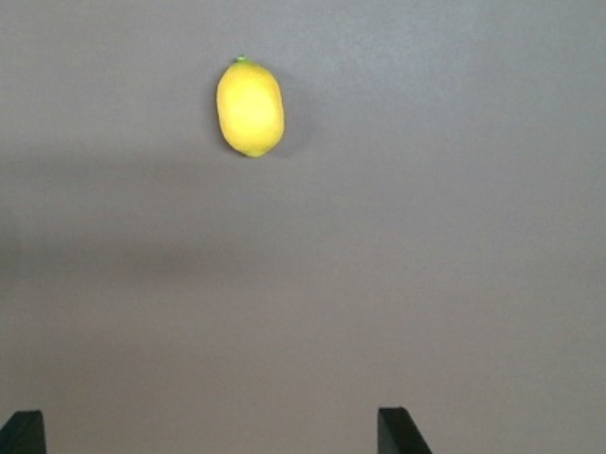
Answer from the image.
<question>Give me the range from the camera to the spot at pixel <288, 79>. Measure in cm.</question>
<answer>54.5 centimetres.</answer>
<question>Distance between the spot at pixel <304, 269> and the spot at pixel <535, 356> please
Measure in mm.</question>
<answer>270 millimetres.</answer>
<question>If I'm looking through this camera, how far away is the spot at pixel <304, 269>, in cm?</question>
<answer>59.2 centimetres.</answer>
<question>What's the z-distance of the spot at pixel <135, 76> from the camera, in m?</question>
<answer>0.532 metres.</answer>
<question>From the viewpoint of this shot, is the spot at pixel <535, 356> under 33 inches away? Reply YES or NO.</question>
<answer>YES.</answer>
